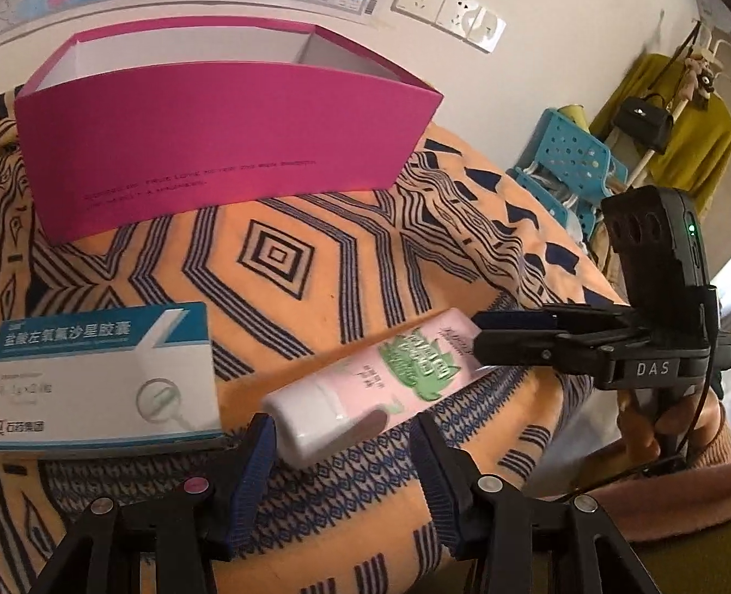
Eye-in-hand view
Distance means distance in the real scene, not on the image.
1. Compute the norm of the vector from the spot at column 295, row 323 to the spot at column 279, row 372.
The distance of the spot at column 295, row 323 from the spot at column 279, row 372 is about 3.0 cm.
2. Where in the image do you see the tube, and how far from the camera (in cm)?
column 370, row 381, 13.4 cm
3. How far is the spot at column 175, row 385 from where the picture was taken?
The spot at column 175, row 385 has a depth from the camera of 11.1 cm.
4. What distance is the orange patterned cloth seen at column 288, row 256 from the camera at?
The camera sees the orange patterned cloth seen at column 288, row 256 at a depth of 20.4 cm.
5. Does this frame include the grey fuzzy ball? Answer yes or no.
No.
